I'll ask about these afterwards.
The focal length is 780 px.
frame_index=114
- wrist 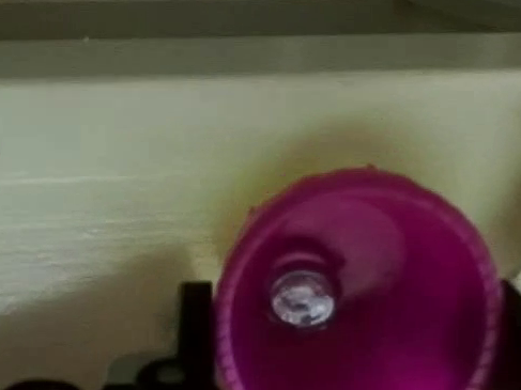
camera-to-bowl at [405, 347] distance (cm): 16.8
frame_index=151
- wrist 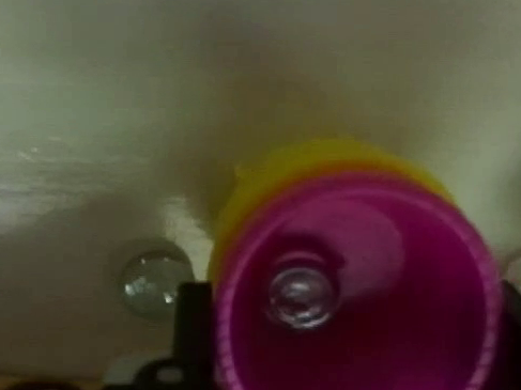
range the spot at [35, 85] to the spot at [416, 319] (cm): 9.9
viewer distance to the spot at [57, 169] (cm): 18.5
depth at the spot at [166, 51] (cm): 17.8
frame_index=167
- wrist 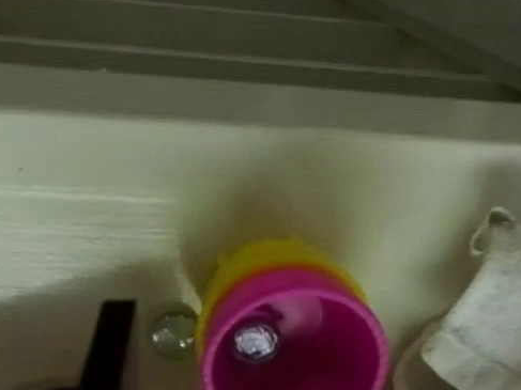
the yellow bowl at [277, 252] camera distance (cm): 26.2
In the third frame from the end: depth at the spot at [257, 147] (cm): 23.0
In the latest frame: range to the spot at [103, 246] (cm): 27.3
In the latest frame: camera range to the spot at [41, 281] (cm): 27.4
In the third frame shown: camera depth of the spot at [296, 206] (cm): 27.9
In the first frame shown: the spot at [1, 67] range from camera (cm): 21.7
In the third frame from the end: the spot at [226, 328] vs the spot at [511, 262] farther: spot at [511, 262]
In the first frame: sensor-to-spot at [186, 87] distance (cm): 21.9
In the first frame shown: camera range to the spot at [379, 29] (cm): 84.0
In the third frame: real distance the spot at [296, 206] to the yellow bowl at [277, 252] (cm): 2.4
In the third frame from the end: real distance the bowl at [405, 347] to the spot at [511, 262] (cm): 10.9
